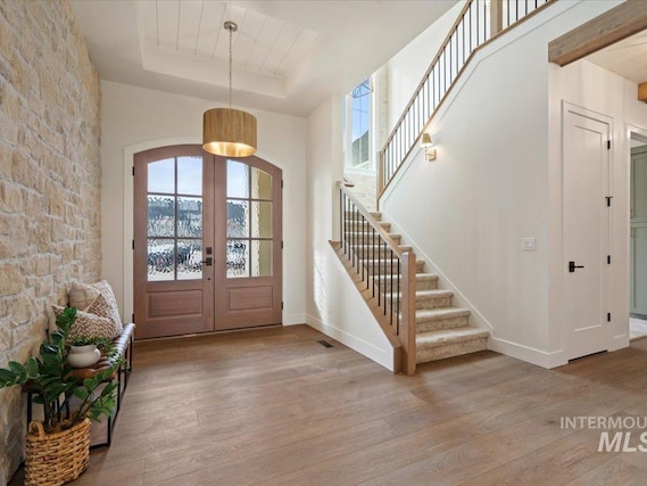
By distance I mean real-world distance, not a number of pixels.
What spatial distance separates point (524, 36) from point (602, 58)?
0.89m

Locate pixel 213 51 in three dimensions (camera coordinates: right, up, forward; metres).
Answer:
(-1.26, 2.18, 3.98)

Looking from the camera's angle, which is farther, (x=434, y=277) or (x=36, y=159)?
(x=434, y=277)

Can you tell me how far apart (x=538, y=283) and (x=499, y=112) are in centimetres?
185

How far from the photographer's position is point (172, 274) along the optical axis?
452 cm

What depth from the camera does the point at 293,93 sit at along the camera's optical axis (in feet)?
14.7

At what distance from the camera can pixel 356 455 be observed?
1.95m

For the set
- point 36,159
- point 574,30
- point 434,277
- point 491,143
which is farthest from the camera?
point 434,277

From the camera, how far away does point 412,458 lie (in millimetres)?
1912

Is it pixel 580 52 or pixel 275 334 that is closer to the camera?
pixel 580 52

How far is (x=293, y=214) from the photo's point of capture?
205 inches

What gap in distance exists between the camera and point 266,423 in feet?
7.63

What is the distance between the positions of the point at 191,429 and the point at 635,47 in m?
5.09

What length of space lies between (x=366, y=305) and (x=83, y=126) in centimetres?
325

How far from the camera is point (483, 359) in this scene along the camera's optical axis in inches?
137

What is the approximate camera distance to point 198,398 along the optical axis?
272 centimetres

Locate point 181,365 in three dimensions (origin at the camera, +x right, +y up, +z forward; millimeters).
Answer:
(-1408, -1223, 3472)

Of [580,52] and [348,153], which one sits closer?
[580,52]

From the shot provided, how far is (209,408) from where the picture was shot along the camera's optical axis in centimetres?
257

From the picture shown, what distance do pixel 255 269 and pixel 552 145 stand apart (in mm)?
3859

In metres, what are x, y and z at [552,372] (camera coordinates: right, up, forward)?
(2.10, -1.19, 3.06)

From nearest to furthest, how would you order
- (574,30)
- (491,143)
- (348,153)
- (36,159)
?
(36,159) → (574,30) → (491,143) → (348,153)

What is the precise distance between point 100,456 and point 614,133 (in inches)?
213
